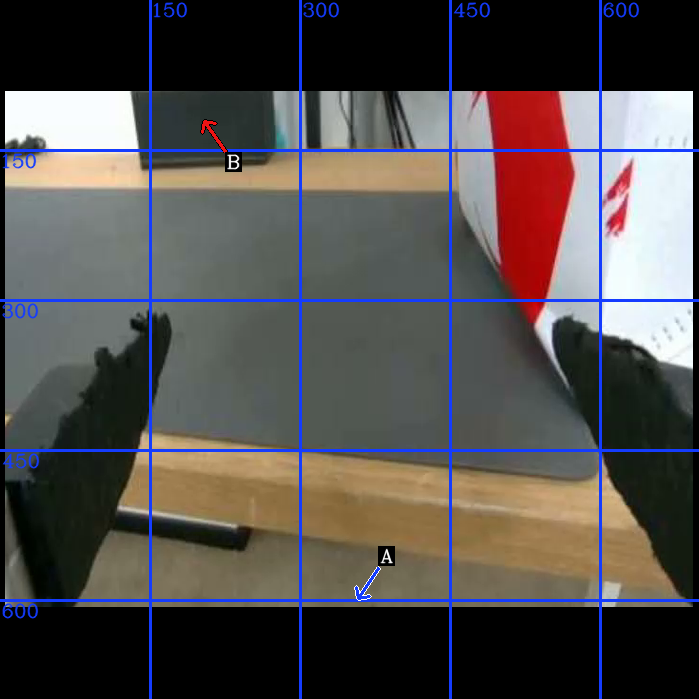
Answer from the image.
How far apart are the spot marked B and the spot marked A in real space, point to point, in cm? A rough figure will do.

about 88 centimeters

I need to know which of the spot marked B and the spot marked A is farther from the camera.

the spot marked A

